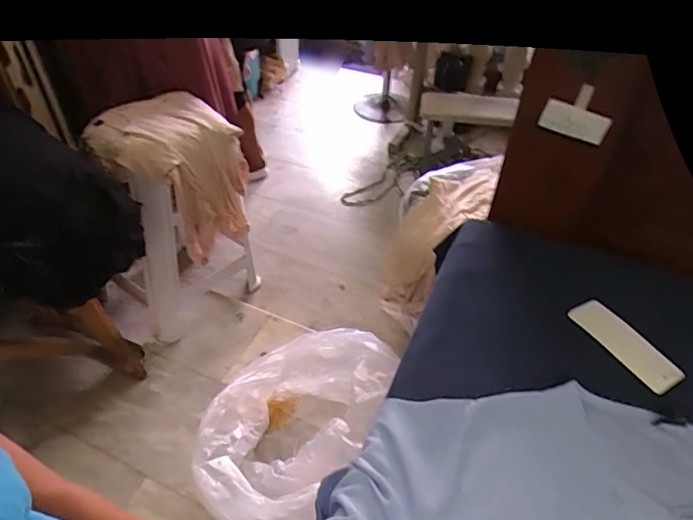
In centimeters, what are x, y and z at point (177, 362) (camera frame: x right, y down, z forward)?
(-53.8, 32.5, 154.2)

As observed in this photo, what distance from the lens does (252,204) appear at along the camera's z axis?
7.407 feet

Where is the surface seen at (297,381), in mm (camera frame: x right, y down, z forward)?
(-136, 336, 1342)

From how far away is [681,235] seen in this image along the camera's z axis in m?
0.697

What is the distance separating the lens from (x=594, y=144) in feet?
1.903

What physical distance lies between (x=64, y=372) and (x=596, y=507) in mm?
1474

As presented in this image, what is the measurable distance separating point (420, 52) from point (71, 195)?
1.783m

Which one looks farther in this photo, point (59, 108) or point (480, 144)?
point (480, 144)

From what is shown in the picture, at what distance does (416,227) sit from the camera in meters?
1.148

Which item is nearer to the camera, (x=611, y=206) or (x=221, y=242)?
(x=611, y=206)

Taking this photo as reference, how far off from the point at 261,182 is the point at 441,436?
6.324ft

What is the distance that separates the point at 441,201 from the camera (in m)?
1.182

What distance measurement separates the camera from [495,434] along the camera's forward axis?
45.2 cm

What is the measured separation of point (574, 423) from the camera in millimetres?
462

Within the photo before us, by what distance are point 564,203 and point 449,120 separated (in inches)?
69.01

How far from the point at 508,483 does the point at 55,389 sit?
56.07 inches

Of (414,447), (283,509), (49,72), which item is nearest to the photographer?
(414,447)

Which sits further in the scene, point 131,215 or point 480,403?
point 131,215

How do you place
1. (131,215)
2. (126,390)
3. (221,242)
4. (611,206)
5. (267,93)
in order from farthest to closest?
(267,93) → (221,242) → (126,390) → (131,215) → (611,206)

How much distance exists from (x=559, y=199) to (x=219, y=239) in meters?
1.574

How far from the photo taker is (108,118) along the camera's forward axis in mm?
1331

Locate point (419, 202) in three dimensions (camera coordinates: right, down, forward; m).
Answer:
(0.181, -0.141, 1.195)

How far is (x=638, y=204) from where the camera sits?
2.143 ft
